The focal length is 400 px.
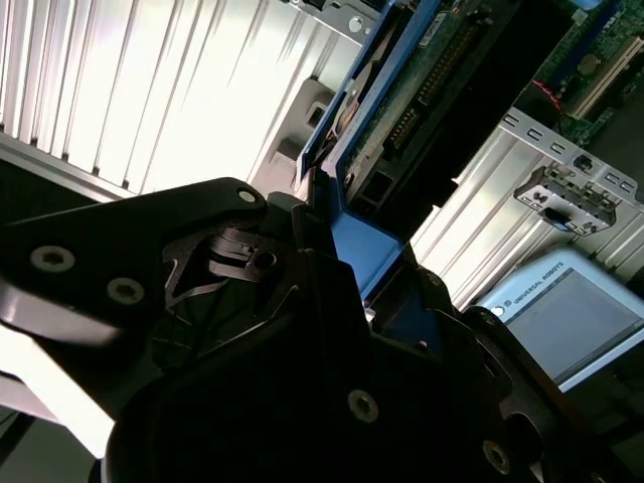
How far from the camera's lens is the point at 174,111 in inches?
18.46

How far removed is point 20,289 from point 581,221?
16.83 inches

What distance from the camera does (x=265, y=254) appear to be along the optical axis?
11.0 centimetres

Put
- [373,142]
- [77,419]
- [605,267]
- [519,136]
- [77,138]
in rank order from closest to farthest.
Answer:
[77,419], [373,142], [519,136], [77,138], [605,267]

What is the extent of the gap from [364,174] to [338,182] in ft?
0.05

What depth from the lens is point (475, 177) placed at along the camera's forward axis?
49.3 cm

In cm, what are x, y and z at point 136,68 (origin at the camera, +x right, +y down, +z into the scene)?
(-20.9, -19.3, 44.7)

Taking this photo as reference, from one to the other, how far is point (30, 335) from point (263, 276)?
5.7cm

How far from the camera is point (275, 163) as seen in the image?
48.7 centimetres

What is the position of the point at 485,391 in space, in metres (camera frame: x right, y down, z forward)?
(0.035, 0.032, 0.084)

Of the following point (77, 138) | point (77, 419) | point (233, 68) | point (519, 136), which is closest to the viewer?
point (77, 419)

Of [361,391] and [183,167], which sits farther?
[183,167]

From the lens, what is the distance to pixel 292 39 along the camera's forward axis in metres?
0.42

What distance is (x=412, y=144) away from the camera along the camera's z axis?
124 millimetres

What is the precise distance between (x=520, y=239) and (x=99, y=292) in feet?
1.84

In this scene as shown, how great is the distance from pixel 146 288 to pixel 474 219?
0.51 meters

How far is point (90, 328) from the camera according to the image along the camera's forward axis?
6.3 centimetres

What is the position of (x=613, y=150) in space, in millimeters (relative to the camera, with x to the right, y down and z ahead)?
(303, -92, 408)

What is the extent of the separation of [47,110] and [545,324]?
0.71m

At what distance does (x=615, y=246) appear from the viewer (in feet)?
1.73

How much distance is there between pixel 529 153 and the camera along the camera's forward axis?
47.5cm

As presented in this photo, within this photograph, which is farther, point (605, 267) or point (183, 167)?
point (605, 267)

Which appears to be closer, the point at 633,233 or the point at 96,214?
the point at 96,214
